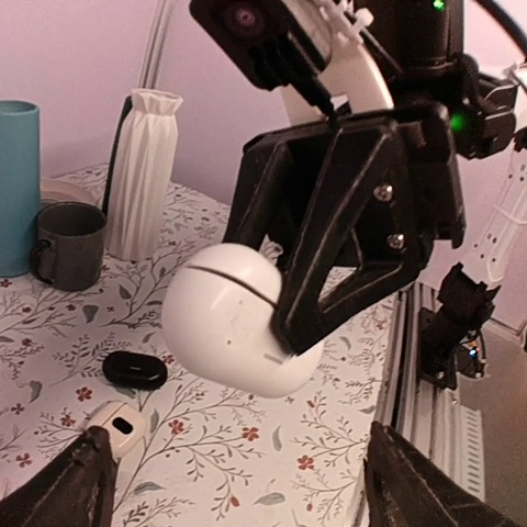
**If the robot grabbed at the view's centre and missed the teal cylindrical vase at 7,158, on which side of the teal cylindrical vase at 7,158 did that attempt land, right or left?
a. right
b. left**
a.

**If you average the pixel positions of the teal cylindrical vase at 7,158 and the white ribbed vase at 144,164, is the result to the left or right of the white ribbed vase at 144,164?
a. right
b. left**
b.

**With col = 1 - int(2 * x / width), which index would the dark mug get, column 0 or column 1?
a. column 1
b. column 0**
a.

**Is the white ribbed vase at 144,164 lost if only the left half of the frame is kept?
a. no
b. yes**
a.

